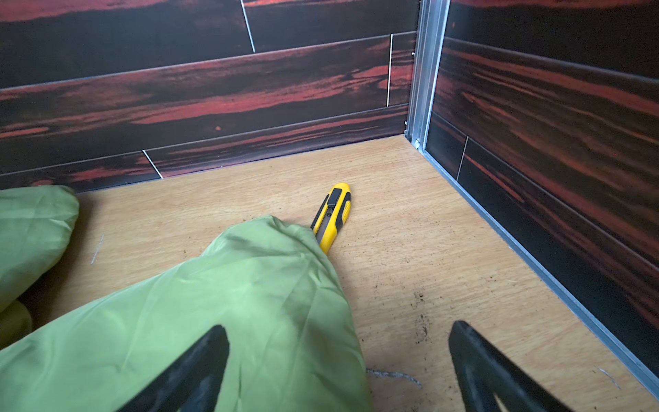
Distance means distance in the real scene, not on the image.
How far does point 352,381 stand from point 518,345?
0.441ft

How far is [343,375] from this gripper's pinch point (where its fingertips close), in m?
0.067

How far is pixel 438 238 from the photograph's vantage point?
25.7 centimetres

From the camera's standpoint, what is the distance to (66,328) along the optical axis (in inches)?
6.07

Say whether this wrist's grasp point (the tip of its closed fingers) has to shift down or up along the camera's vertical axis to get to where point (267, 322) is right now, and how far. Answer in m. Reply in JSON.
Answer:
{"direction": "down", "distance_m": 0.027}

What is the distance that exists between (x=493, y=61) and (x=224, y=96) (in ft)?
1.278

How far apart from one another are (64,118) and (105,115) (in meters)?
0.056

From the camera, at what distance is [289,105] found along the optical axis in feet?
1.339

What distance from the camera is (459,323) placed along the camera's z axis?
8.9 cm

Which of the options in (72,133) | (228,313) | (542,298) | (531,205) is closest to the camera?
(228,313)

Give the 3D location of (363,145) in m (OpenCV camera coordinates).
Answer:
(0.051, -0.102, 0.431)

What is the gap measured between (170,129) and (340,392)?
44.1 centimetres

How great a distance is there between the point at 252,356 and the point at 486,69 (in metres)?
0.387

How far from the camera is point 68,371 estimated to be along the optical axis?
0.132m

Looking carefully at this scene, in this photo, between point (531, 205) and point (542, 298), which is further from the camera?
point (531, 205)

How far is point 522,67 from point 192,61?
43.0 centimetres

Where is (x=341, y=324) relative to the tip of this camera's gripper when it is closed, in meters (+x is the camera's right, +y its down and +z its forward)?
(0.005, 0.029, 0.068)

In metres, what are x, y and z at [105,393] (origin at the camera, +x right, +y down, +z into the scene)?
(-0.132, 0.101, 0.131)

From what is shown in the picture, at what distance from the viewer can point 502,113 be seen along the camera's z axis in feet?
0.935

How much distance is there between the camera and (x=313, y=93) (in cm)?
40.6

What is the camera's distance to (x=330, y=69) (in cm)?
39.0

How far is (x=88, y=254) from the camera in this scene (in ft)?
0.933

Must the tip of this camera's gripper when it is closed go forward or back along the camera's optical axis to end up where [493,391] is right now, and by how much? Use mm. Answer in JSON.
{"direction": "back", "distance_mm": 25}

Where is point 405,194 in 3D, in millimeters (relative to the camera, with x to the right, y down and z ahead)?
(95, -12, 317)

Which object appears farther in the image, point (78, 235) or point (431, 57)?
point (431, 57)

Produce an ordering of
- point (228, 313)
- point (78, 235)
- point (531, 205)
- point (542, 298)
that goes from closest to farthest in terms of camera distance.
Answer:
point (228, 313) < point (542, 298) < point (531, 205) < point (78, 235)

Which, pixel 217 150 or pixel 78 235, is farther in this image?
pixel 217 150
